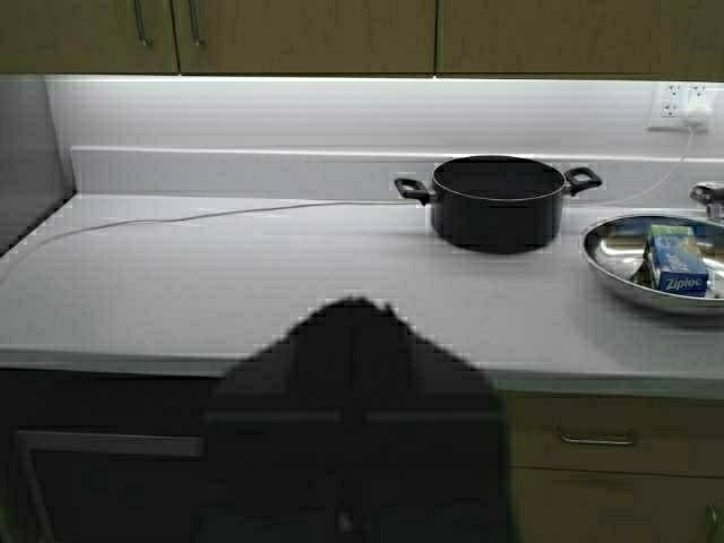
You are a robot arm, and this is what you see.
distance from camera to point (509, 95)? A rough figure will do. The depth is 1.34 meters.
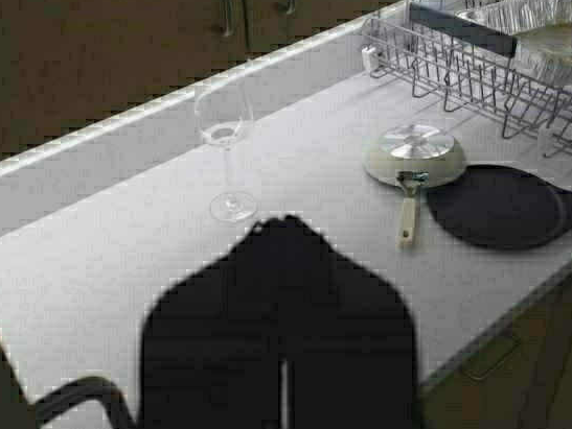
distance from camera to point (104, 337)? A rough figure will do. The depth is 0.79 meters.
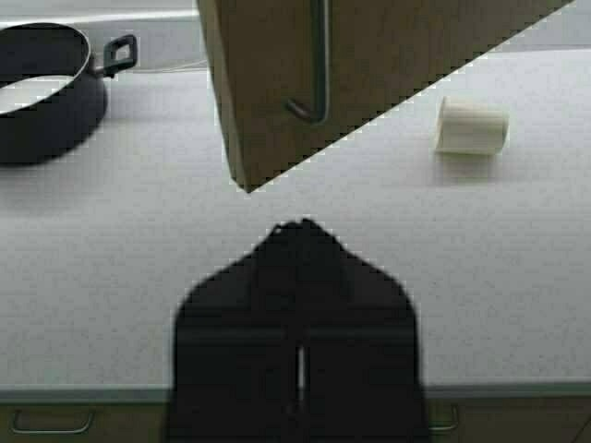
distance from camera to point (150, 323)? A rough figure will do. The depth is 0.63 meters.
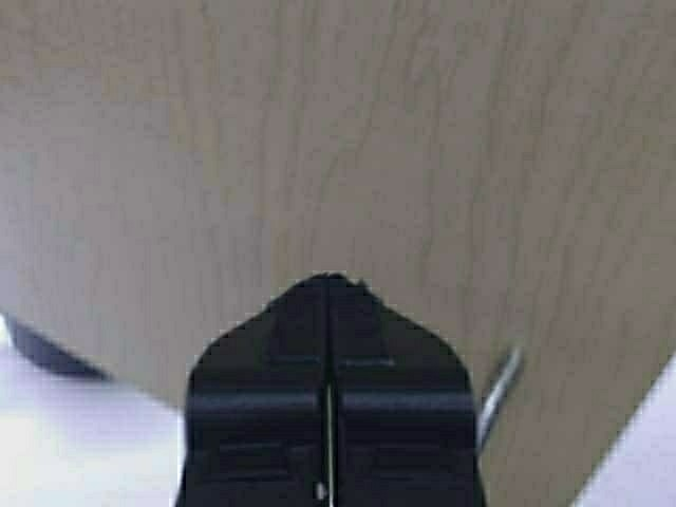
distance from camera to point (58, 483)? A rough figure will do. The depth is 0.66 meters.
